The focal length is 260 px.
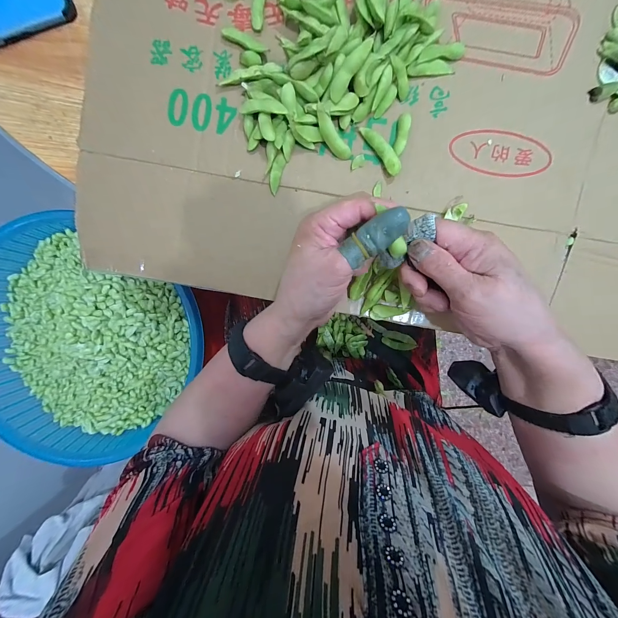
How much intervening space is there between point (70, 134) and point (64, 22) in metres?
0.104

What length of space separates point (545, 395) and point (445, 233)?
0.151 meters

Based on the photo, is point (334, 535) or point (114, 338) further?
point (114, 338)

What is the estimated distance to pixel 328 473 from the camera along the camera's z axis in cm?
21.5

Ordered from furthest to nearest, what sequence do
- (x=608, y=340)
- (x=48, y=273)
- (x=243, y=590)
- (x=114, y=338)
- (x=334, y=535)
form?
(x=48, y=273) → (x=114, y=338) → (x=608, y=340) → (x=334, y=535) → (x=243, y=590)

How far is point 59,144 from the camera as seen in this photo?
0.273 metres

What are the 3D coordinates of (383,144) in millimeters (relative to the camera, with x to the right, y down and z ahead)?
(71, -158, 254)

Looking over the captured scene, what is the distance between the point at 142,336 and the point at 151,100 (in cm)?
30.6

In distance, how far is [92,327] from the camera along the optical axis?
0.372m

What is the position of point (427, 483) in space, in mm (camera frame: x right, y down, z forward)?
(98, 145, 219)

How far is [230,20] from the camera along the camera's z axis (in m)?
0.253

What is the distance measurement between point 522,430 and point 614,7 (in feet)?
1.318

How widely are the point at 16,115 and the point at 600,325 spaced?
2.279 ft

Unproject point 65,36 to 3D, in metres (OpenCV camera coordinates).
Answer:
(-0.243, -0.272, 0.263)

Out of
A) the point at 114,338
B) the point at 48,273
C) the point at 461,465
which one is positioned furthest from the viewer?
the point at 48,273

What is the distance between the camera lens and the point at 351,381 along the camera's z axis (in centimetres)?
39.8

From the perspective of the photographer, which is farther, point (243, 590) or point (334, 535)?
point (334, 535)

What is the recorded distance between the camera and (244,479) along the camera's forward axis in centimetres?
20.7

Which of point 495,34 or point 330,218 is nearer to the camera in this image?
point 330,218

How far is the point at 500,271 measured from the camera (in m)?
0.176

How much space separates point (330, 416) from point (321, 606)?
5.78 inches

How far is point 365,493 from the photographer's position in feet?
0.684

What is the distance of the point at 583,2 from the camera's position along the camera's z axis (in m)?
0.244
